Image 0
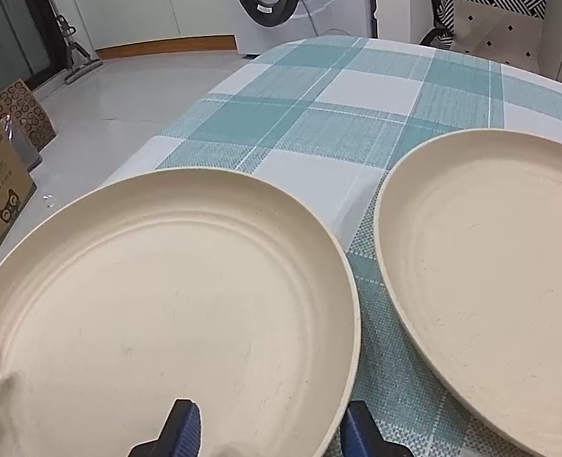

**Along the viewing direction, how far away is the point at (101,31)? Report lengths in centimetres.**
207.1

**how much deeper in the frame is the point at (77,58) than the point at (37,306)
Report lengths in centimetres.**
193.3

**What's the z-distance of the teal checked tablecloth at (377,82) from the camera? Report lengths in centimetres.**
32.8

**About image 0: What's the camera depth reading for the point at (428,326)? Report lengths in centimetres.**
14.6

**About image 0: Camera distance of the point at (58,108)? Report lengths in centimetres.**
177.8

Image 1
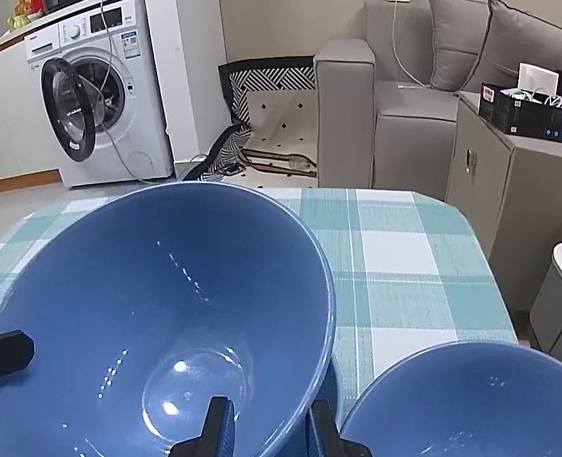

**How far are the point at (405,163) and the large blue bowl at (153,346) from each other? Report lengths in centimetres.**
119.8

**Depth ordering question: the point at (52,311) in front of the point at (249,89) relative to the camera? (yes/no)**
Yes

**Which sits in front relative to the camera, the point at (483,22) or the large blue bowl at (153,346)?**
large blue bowl at (153,346)

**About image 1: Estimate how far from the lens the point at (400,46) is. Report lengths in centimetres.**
159.6

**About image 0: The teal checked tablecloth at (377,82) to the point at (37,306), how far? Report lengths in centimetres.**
31.2

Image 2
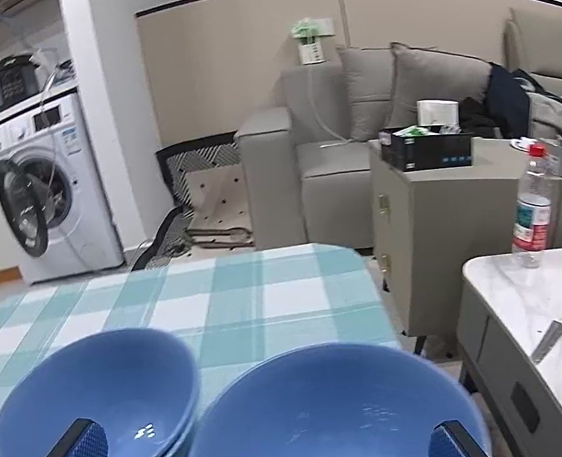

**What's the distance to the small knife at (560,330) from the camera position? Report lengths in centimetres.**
45.8

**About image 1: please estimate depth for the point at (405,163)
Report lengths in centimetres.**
126.5

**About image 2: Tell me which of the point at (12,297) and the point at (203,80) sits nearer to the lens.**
point at (12,297)

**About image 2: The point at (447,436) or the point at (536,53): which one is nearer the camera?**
point at (447,436)

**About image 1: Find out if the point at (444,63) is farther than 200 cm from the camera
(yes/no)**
No

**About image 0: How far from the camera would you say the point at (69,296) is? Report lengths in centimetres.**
18.5

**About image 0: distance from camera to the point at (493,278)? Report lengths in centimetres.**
16.5

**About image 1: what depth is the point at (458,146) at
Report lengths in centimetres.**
96.7

